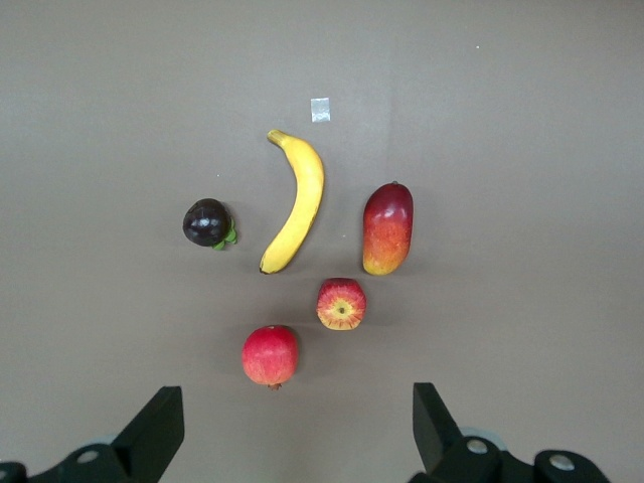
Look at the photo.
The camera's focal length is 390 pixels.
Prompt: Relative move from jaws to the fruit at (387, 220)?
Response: 8.6 cm right / 6.5 cm up / 32.0 cm forward

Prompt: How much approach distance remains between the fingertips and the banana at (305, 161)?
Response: 33.9 cm

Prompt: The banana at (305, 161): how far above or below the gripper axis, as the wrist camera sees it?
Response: 13.9 cm up

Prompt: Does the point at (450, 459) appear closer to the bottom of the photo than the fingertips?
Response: yes

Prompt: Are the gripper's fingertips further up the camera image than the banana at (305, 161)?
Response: no

